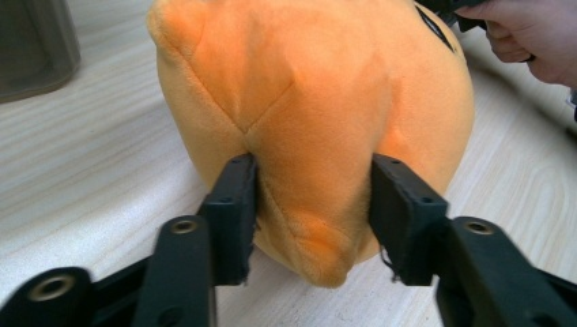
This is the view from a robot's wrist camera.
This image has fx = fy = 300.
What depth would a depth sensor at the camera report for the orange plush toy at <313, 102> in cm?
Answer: 8.0
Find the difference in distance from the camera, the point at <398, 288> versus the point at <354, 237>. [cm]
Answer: 6.8
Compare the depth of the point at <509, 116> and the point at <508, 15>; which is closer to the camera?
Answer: point at <508, 15>
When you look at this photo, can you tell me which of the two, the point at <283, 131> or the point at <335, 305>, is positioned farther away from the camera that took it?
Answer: point at <335, 305>
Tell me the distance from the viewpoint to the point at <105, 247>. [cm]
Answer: 13.4
